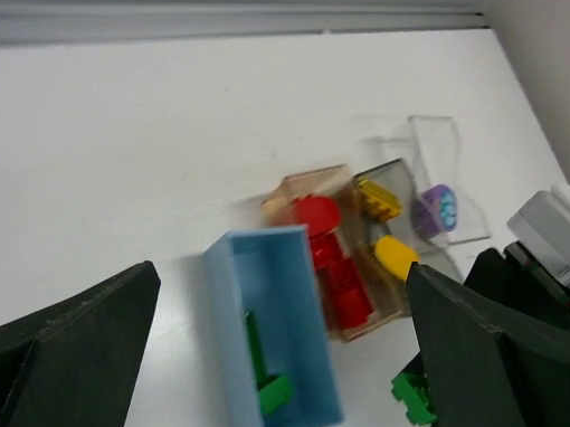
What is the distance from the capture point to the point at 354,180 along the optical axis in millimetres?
443

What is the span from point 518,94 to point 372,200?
463 millimetres

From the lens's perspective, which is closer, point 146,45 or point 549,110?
point 146,45

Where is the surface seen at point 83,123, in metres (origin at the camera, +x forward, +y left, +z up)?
(0.403, 0.183, 0.082)

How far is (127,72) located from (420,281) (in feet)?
1.304

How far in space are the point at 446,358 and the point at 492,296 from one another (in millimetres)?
163

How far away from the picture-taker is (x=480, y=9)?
0.817 m

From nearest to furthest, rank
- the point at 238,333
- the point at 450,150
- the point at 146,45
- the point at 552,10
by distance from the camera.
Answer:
the point at 238,333
the point at 146,45
the point at 450,150
the point at 552,10

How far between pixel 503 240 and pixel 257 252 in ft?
1.283

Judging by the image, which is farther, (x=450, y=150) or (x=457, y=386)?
(x=450, y=150)

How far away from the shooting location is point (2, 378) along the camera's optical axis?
0.243ft

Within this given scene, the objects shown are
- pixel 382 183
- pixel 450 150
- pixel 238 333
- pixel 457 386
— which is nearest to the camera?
pixel 457 386

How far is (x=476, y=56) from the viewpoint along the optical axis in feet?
2.427

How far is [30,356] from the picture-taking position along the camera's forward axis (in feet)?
0.267

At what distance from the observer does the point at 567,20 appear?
2.394 ft

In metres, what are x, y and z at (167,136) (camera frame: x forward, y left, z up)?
(0.436, 0.116, 0.075)

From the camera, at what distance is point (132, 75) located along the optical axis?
0.439 metres

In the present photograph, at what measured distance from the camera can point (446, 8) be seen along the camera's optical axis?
2.454ft

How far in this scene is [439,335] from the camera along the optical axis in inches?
4.47

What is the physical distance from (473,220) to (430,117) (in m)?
0.160

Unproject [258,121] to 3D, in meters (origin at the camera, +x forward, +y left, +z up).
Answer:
(0.492, 0.029, 0.103)

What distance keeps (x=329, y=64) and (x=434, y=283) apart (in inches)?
19.64

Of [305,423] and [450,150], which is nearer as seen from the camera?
[305,423]
